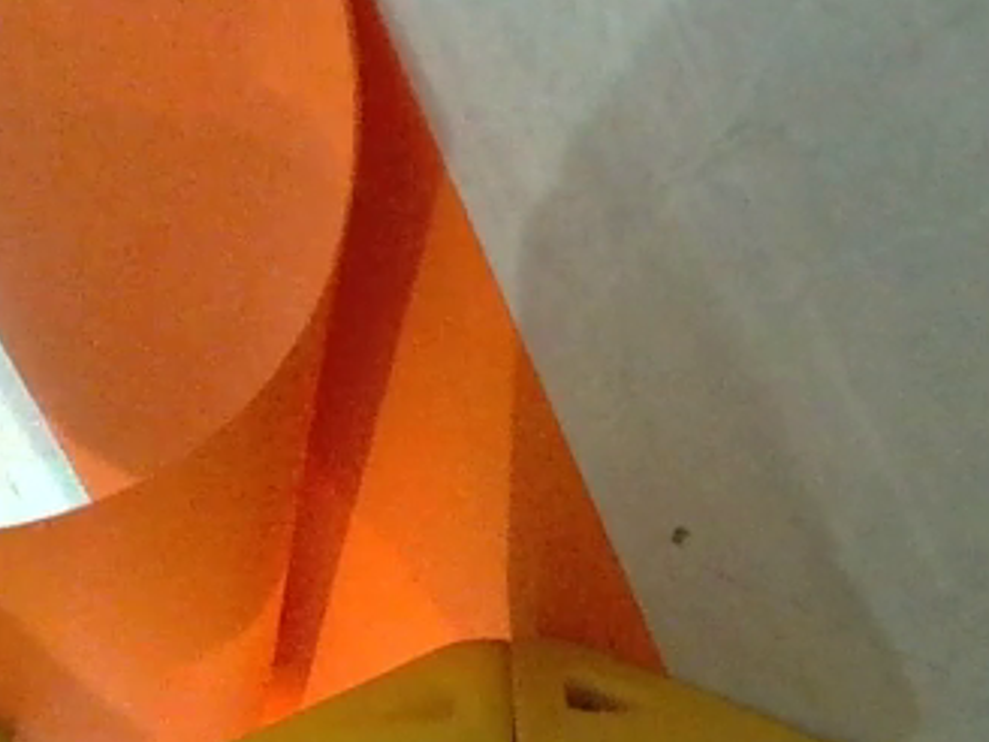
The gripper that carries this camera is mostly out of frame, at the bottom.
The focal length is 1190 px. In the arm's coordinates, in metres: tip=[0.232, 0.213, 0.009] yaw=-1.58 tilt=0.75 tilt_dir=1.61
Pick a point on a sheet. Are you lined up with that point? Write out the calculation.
Sheet: at (55, 46)
Spot straight below the gripper: (535, 689)
Gap right in the image ≈ -0.053 m
Gap up in the image ≈ 0.043 m
Image right, in the arm's axes = (cos(yaw), sin(yaw)) = (cos(-1.58), sin(-1.58)) = (-0.009, -1.000)
Image up, in the arm's axes = (-sin(yaw), cos(yaw)) = (1.000, -0.009)
Move = gap right × image right + gap up × image up = -0.053 × (-0.009, -1.000) + 0.043 × (1.000, -0.009) = (0.043, 0.053) m
Goal = tip + move = (0.232, 0.213) + (0.043, 0.053) = (0.275, 0.266) m
Length of the move = √(0.043² + 0.053²) = 0.068 m
Lined up (within 0.02 m)? 0.068 ≥ 0.02, so no
